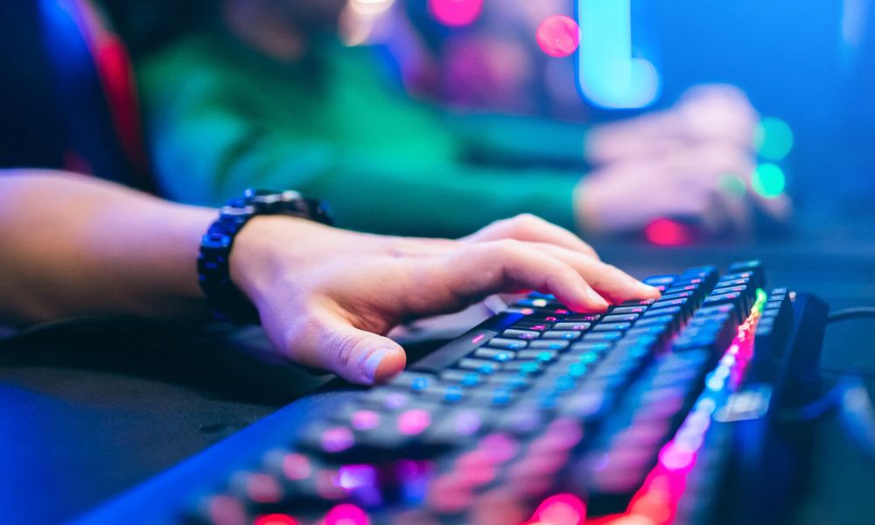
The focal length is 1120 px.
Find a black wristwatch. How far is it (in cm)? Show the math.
Position in the image: (226, 238)
Edge pixels: (208, 297), (287, 191)
Apparent size = √((287 − 208)² + (297 − 191)²) = 132 px
Real size ≈ 5.5 cm
Depth = focal length × real size ÷ apparent size = 1120 × 5.5 ÷ 132 = 46.7 cm
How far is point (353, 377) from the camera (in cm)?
39.4
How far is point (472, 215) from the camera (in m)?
0.67
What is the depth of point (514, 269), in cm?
43.1
